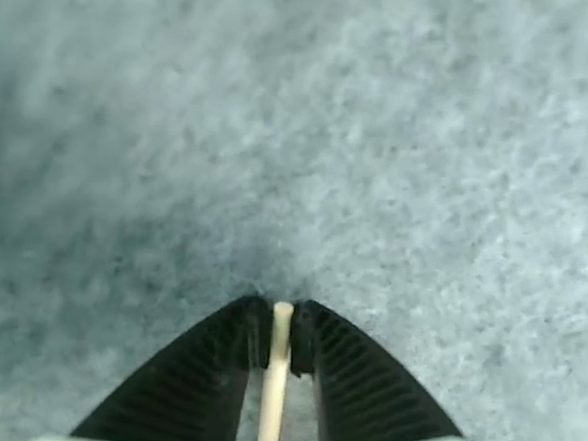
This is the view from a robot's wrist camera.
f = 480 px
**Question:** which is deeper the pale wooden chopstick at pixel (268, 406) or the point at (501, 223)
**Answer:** the pale wooden chopstick at pixel (268, 406)

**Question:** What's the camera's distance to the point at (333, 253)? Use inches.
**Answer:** 4.2 inches

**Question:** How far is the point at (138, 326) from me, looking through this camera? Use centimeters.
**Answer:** 11.7 centimeters

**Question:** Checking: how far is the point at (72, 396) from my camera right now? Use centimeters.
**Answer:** 12.9 centimeters

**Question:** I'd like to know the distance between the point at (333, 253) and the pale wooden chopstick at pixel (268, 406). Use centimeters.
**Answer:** 4.8 centimeters

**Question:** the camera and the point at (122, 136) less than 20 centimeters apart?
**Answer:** yes

